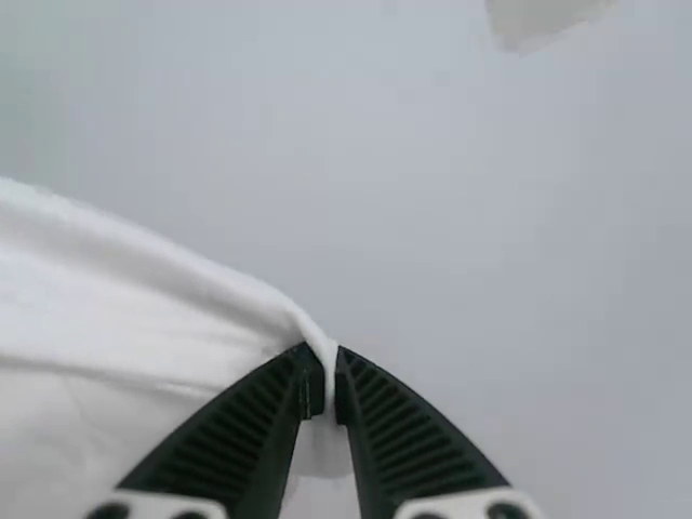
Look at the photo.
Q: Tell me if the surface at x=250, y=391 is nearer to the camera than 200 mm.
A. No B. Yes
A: B.
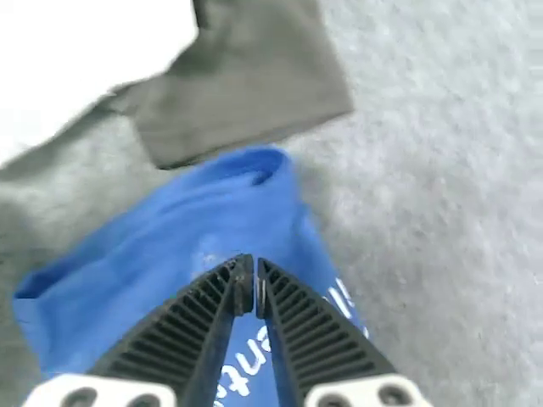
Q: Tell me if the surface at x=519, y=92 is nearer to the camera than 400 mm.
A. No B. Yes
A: B.
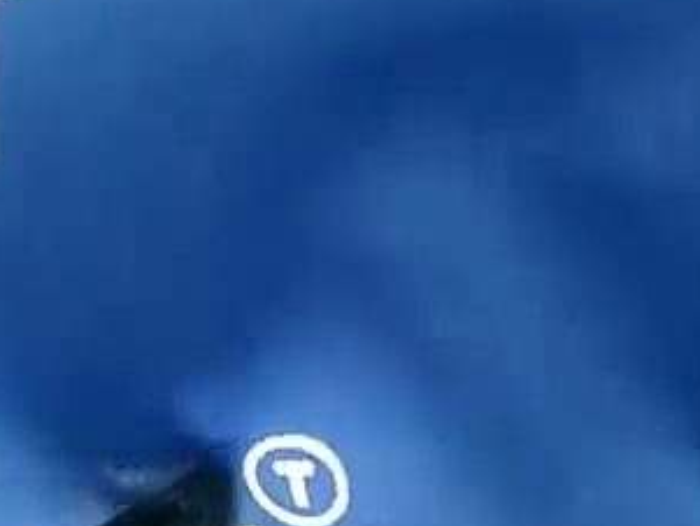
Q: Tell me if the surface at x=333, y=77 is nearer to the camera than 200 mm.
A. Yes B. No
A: A.
